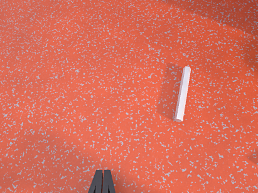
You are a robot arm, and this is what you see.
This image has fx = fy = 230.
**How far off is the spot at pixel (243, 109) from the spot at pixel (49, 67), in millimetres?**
The distance is about 182 mm.

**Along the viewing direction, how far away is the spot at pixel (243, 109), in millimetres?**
The camera is 183 mm from the spot at pixel (243, 109).

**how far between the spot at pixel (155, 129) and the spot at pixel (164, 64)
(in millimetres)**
Just about 68 mm.

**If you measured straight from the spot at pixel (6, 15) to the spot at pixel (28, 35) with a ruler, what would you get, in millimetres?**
Around 56 mm.

